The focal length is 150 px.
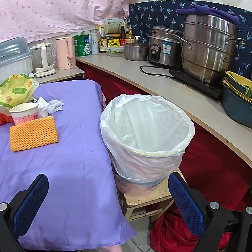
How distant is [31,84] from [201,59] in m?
0.665

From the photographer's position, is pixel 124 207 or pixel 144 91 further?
pixel 144 91

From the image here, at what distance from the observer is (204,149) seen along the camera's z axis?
498mm

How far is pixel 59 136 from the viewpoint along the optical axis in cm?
36.9

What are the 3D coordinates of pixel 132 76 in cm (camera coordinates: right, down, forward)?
(3.4, -23.5, 68.1)

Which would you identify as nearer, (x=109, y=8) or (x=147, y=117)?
(x=147, y=117)

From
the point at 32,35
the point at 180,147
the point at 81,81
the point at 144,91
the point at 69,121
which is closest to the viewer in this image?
the point at 180,147

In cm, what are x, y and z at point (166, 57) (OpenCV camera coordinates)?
(25.4, -41.9, 81.6)

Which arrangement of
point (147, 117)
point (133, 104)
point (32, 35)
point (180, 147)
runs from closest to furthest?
1. point (180, 147)
2. point (133, 104)
3. point (147, 117)
4. point (32, 35)

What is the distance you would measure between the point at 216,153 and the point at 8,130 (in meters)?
0.717

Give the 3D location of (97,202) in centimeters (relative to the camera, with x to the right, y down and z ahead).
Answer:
(-5.1, 14.2, 24.6)

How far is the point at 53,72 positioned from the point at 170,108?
811mm

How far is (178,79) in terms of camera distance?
705 millimetres

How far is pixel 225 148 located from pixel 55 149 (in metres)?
0.529

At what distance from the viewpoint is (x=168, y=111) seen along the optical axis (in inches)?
19.22

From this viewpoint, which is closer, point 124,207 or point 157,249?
point 124,207

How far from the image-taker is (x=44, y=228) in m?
0.182

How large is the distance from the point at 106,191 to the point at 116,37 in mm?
1298

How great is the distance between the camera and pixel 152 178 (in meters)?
0.385

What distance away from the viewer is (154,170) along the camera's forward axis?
1.154 feet

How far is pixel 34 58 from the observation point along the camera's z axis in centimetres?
80.9

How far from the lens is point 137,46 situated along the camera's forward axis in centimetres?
90.6

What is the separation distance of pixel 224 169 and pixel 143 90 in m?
0.467
